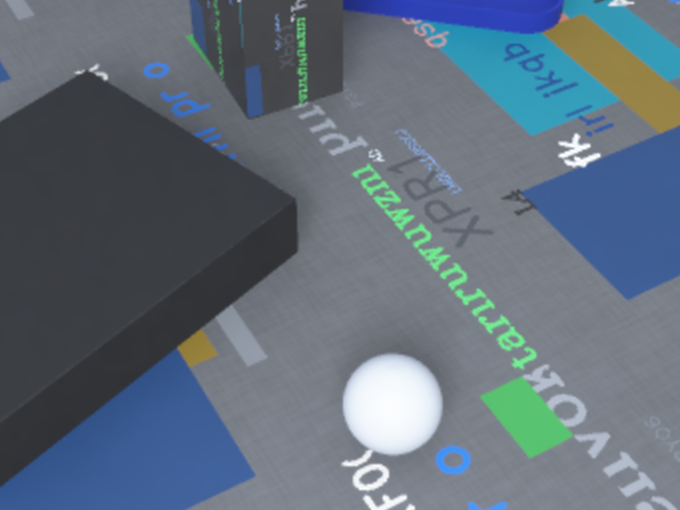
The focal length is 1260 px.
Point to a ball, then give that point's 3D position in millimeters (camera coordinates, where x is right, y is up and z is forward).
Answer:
[393, 403], at (22, -61, 525)

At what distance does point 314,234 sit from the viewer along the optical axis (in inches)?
25.51

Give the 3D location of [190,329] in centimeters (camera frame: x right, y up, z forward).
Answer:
(-7.0, -3.5, 59.6)

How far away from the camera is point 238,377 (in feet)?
1.914

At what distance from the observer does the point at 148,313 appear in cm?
56.3

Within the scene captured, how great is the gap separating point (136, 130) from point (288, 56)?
0.100 m

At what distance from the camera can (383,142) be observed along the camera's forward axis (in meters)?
0.698

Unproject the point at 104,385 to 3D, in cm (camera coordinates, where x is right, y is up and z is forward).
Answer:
(-10.5, -5.8, 56.4)

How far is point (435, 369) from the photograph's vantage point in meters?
0.586

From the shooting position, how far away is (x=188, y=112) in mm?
717

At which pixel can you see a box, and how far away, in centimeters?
(36, 271), 57.7 centimeters

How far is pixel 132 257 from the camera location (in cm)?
58.3

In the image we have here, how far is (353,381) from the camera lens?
21.16 inches
